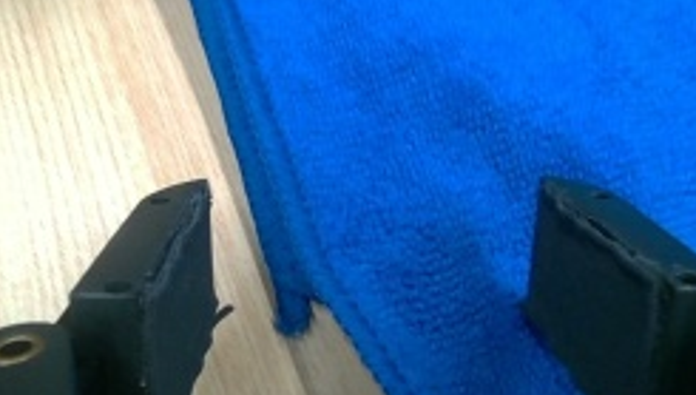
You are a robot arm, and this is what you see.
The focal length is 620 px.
**Camera distance of the surface at [171, 228], in cm? Round it.**
8 cm.

**Find the depth of the surface at [15, 282]. I need it in cm. Round it.**
11 cm.

**What's the camera's distance to the surface at [228, 21], in cm? Round it.**
12 cm.

**What is the true 3D distance from the surface at [441, 265] to the surface at [228, 21], in cm? Round it.**
7 cm.

**How far does the surface at [1, 257] lie from the point of view of this shot, in cm? Round it.**
12 cm.

**What distance separates the surface at [279, 390] from the camera, in cm? Round it.**
11 cm.

**Is the separation between the surface at [282, 112] and the camera under 5 cm? Return a boolean.**
False

**Checking: how far is the surface at [441, 265] from my camera right now, in cm? Round it.**
10 cm.

